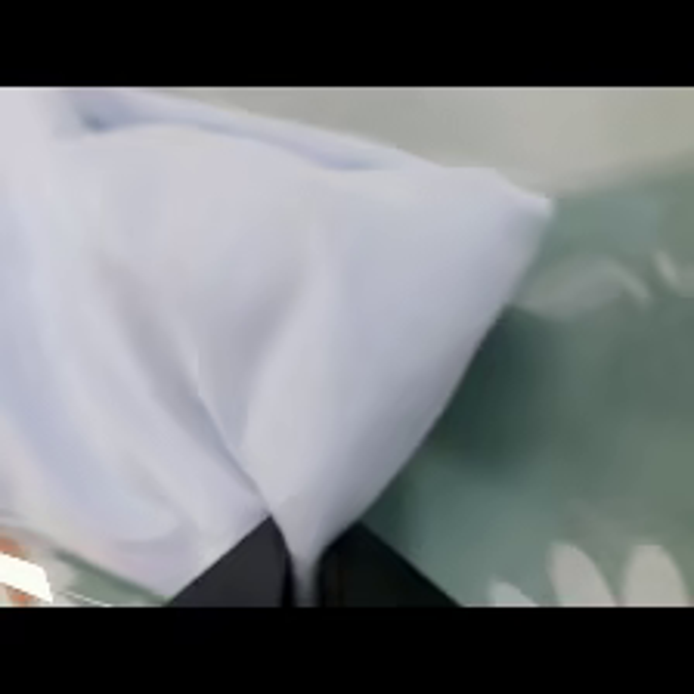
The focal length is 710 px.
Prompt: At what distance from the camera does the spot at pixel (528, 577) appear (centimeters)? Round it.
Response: From the lens, the spot at pixel (528, 577) is about 18 centimeters away.

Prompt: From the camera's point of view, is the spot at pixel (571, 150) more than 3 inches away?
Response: Yes

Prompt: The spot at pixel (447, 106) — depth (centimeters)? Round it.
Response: The spot at pixel (447, 106) lies at roughly 16 centimeters from the camera.

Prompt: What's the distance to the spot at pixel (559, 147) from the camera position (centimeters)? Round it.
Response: The distance between the lens and the spot at pixel (559, 147) is 15 centimeters.

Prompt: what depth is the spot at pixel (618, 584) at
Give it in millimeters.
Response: The spot at pixel (618, 584) has a depth from the camera of 160 millimeters.

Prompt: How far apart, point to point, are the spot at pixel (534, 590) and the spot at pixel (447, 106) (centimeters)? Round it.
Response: Taking depth into account, the spot at pixel (534, 590) and the spot at pixel (447, 106) are 12 centimeters apart.

